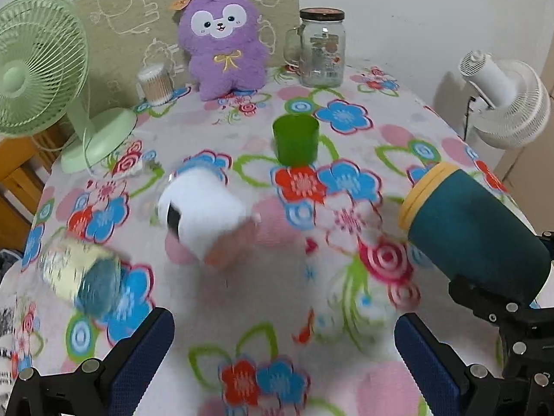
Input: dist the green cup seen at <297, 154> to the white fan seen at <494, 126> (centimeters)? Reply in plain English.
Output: approx 61.0 cm
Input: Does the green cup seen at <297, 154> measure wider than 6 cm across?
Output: no
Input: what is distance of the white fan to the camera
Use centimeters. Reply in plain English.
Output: The camera is 49.0 cm from the white fan.
